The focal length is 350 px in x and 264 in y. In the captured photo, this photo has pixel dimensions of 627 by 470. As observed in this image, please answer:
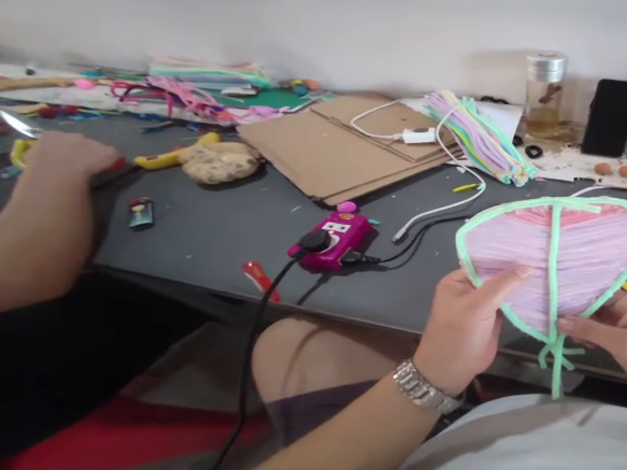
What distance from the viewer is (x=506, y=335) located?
13.21 inches

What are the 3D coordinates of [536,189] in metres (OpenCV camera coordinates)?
(0.309, -0.093, 0.472)

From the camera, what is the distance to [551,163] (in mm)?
493

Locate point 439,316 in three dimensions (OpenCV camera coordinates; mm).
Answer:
(81, 81, 257)

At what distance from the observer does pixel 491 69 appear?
2.045ft

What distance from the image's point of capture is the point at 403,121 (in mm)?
694

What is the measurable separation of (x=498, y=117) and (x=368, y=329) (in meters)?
0.538

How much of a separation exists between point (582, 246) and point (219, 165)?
23.29 inches

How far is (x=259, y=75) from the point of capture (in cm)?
94.6

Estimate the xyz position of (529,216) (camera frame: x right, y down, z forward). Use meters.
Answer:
(0.146, -0.017, 0.234)

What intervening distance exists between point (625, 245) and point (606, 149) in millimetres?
403

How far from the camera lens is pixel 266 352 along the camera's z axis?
1.670 feet

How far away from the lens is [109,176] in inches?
30.19

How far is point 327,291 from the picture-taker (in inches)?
18.98

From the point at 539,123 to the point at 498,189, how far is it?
0.746ft

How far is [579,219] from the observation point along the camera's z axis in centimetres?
21.3
